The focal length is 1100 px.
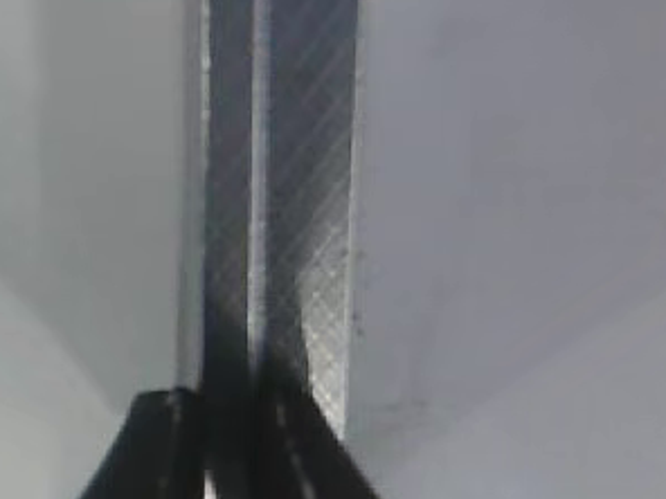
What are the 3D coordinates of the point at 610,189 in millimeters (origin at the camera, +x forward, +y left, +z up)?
(133, -32, 7)

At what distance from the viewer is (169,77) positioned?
0.390 feet

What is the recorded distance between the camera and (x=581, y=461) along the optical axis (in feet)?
0.478

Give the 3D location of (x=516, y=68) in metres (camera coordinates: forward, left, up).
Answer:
(0.125, -0.020, 0.020)

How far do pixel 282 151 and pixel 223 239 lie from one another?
12 millimetres

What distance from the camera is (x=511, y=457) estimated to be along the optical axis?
143mm

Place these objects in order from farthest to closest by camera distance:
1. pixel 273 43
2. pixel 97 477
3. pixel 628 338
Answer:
pixel 628 338 → pixel 273 43 → pixel 97 477

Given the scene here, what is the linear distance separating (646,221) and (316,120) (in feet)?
0.138

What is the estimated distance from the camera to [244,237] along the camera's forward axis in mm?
125

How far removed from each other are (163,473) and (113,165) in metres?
0.039

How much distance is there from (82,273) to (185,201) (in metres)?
0.015

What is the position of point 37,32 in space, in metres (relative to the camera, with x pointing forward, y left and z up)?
(0.114, 0.031, 0.023)

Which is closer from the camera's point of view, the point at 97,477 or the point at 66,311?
the point at 97,477

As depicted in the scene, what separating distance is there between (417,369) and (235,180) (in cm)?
3.3

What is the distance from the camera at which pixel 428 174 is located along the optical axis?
0.127 m

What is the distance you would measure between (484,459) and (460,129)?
0.043m

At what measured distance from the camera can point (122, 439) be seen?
0.337 ft

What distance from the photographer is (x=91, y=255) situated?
4.92 inches

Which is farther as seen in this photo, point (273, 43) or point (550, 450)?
point (550, 450)

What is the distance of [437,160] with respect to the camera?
0.126 m

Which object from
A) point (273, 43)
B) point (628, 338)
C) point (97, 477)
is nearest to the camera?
point (97, 477)

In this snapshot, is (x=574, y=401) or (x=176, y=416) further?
(x=574, y=401)

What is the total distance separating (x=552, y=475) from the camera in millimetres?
145
